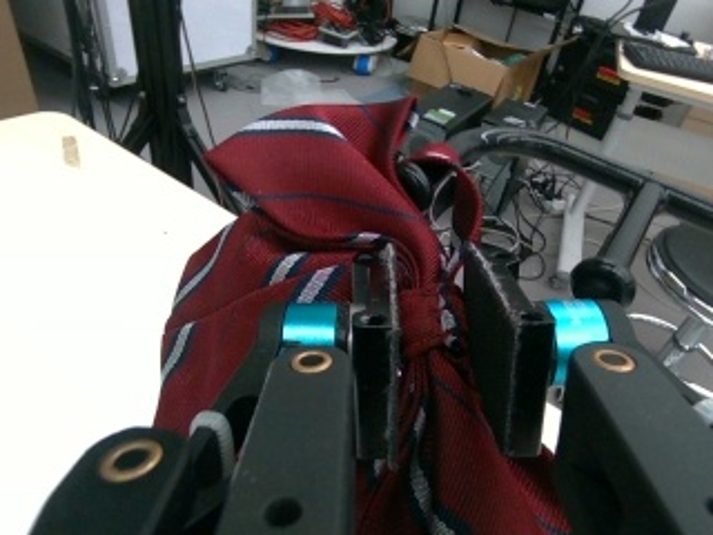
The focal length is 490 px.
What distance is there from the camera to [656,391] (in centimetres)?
5.8

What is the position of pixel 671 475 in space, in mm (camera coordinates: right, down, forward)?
(32, 21, 47)

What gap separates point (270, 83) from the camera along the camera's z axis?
7.818 feet

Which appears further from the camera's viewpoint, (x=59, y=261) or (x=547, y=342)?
(x=59, y=261)

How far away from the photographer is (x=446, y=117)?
4.693 ft

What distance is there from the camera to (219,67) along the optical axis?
2.39 metres

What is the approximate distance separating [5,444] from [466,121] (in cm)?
141.5

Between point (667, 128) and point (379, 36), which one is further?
point (379, 36)

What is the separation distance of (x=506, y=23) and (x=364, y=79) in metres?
0.95

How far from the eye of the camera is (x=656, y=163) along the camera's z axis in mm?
1474

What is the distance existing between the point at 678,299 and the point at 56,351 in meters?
0.91

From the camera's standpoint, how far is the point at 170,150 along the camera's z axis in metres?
1.27

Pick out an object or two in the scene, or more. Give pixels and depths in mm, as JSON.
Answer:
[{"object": "dark red striped necktie", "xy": [321, 224], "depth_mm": 122}]

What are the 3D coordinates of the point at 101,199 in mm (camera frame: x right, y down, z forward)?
(-211, -56, 411)

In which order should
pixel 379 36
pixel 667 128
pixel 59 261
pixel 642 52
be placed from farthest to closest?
1. pixel 379 36
2. pixel 667 128
3. pixel 642 52
4. pixel 59 261

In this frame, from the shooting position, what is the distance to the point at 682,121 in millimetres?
2017

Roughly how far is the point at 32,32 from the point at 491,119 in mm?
1863

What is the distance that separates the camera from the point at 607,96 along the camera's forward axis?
2301 millimetres
